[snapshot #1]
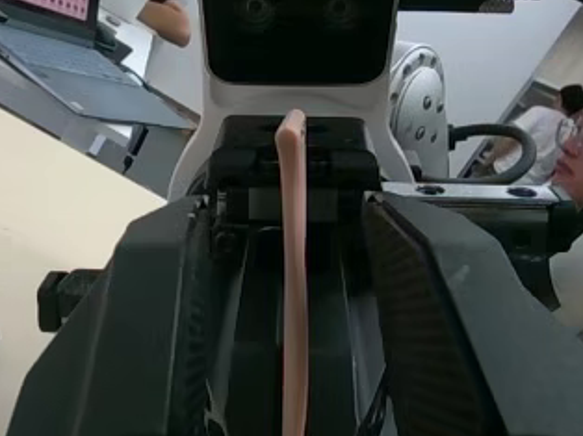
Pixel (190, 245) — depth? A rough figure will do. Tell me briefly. Estimated at 3 in.
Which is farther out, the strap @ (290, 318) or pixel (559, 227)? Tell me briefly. pixel (559, 227)
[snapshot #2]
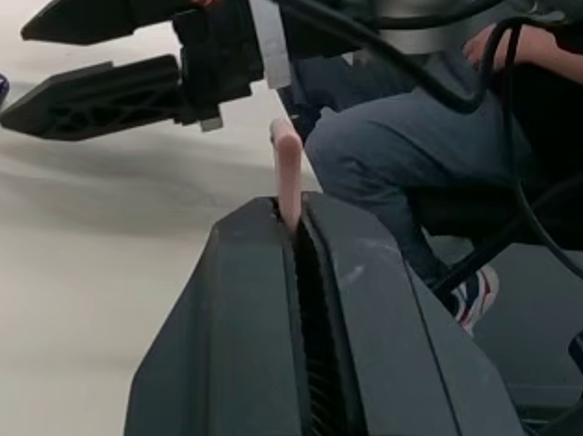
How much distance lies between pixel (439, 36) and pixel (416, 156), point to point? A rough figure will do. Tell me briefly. The distance is about 25 in.
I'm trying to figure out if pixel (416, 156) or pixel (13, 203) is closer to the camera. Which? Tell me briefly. The nearer one is pixel (13, 203).
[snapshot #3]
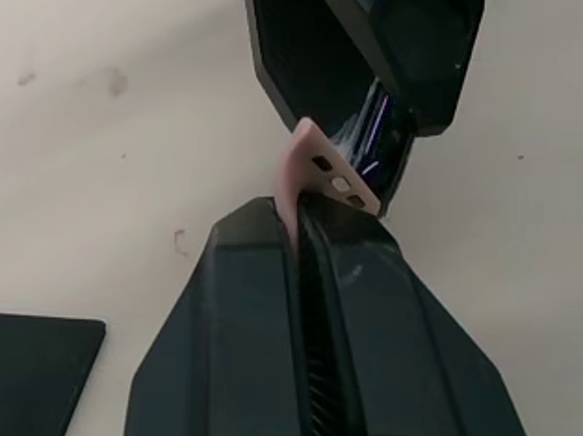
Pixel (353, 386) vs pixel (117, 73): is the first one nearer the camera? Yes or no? yes
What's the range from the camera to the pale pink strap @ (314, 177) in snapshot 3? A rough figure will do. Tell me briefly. 4 in, roughly.
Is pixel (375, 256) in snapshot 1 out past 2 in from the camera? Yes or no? yes
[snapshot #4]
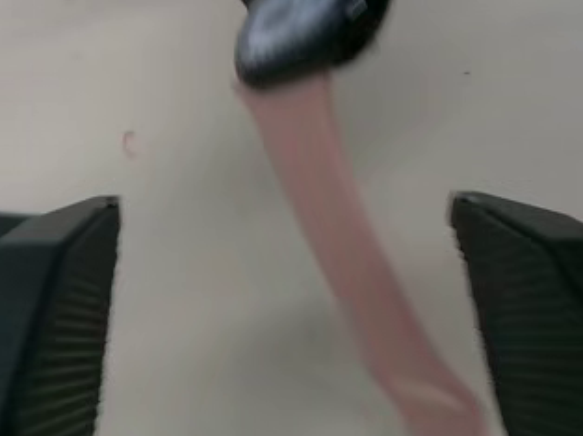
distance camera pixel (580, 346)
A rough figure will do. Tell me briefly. Close to 3 in.
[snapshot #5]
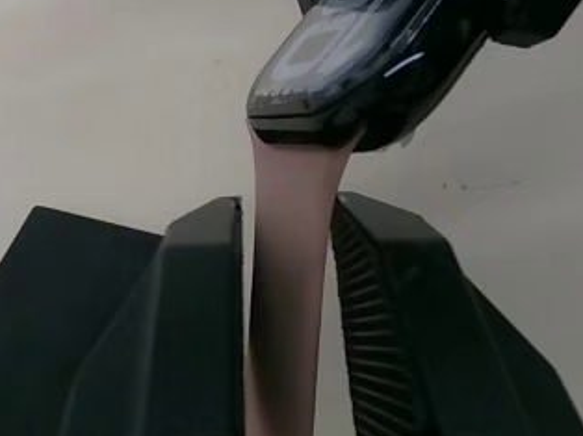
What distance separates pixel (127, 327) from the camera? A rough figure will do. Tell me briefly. 3 in from the camera.
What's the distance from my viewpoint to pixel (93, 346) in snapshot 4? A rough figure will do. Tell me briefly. Pixel (93, 346) in snapshot 4 sits about 3 in away.
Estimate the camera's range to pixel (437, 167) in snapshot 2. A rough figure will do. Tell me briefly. The depth is 36 in.
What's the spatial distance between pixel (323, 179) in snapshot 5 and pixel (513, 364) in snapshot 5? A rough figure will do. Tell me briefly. I get 1 in.
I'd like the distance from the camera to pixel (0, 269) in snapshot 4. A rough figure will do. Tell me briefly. Around 3 in.
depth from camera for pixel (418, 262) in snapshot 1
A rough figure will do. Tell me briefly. I'd estimate 3 in.
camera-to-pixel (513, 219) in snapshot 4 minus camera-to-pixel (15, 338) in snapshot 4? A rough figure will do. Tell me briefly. Around 1 in deeper.
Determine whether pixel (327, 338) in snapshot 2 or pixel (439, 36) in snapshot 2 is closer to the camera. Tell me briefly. Should be pixel (327, 338) in snapshot 2.
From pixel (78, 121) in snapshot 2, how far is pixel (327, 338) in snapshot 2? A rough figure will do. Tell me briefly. Estimated: 9 in.
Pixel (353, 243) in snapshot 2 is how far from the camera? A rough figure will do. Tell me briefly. About 3 in from the camera.
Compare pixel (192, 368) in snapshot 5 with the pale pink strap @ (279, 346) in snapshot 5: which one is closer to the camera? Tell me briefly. Should be pixel (192, 368) in snapshot 5.
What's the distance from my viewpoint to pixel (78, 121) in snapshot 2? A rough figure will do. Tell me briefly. 11 in.
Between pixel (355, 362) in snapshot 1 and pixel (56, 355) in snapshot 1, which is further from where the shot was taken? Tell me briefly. Pixel (355, 362) in snapshot 1, by depth.
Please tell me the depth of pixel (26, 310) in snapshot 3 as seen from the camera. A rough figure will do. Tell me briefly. Close to 9 in.
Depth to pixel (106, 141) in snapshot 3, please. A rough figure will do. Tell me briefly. Close to 11 in.
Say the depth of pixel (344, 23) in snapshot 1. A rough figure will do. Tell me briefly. I'd estimate 6 in.
